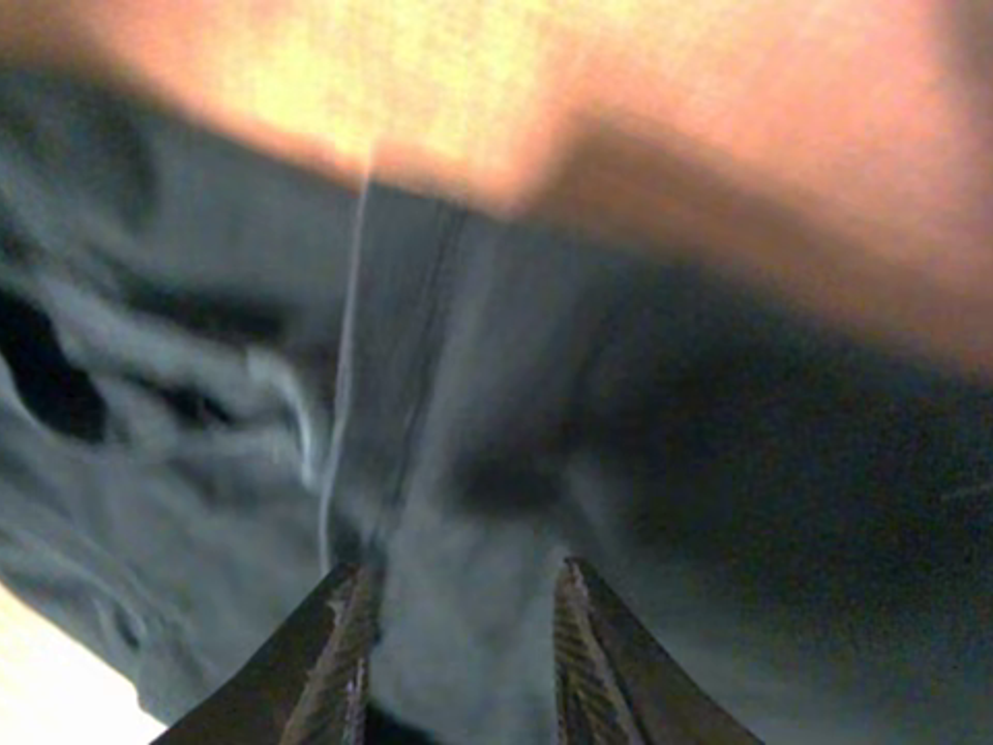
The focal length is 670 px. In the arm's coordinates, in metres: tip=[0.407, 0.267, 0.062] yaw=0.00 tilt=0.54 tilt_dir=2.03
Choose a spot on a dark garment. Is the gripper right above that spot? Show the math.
Dark garment: pixel (174, 363)
Where the gripper would land: (535, 531)
Error right in the picture ≈ -0.096 m
Error up in the picture ≈ 0.041 m
Picture right, in the arm's axes = (cos(yaw), sin(yaw)) = (cos(0.00), sin(0.00)) = (1.000, 0.000)
Picture up, in the arm's axes = (-sin(yaw), cos(yaw)) = (0.000, 1.000)
Move = error right × picture right + error up × picture up = -0.096 × (1.000, 0.000) + 0.041 × (0.000, 1.000) = (-0.096, 0.041) m
New position = tip + move = (0.407, 0.267) + (-0.096, 0.041) = (0.311, 0.308) m
Distance to move = √((-0.096)² + 0.041²) = 0.104 m
Lined up (within 0.02 m)? 0.104 ≥ 0.02, so no
